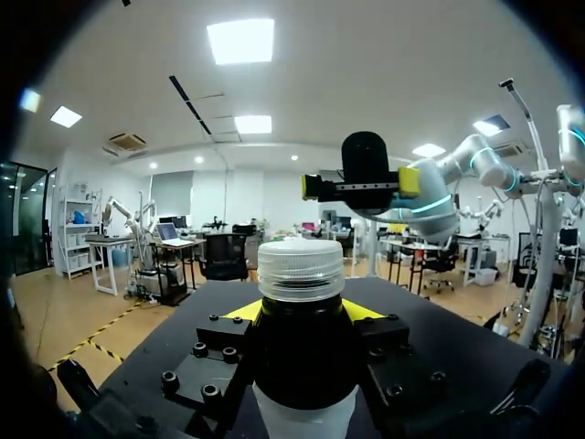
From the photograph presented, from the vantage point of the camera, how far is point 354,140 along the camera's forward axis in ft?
0.86

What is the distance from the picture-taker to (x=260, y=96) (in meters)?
1.70

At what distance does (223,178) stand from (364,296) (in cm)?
366.9

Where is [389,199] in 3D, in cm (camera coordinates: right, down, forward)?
(14.0, -3.7, 26.9)

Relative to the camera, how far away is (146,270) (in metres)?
1.67

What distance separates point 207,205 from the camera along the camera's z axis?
3.54 metres

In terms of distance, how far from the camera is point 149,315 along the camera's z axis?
136.4cm

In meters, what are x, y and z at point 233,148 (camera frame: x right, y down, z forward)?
(-1.016, -1.204, 2.801)

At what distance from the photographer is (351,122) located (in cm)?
223.4

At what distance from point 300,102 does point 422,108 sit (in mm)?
1475

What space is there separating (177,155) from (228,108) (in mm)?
1538

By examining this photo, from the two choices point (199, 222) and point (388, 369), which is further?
point (199, 222)

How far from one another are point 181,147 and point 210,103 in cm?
131.8

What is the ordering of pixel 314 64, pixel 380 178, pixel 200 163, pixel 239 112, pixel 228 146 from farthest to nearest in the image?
1. pixel 200 163
2. pixel 228 146
3. pixel 239 112
4. pixel 314 64
5. pixel 380 178

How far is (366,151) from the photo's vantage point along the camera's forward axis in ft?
0.85

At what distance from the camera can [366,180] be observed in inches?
10.33

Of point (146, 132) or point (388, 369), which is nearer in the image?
point (388, 369)

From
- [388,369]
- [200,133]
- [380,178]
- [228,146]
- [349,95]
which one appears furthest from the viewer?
[228,146]

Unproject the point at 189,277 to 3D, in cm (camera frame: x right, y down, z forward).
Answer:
(-149.7, 74.0, 232.7)

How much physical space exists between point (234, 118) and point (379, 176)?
2381mm

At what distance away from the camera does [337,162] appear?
348.7 cm

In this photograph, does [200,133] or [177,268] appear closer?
[177,268]

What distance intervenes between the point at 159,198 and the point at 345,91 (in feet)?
12.92
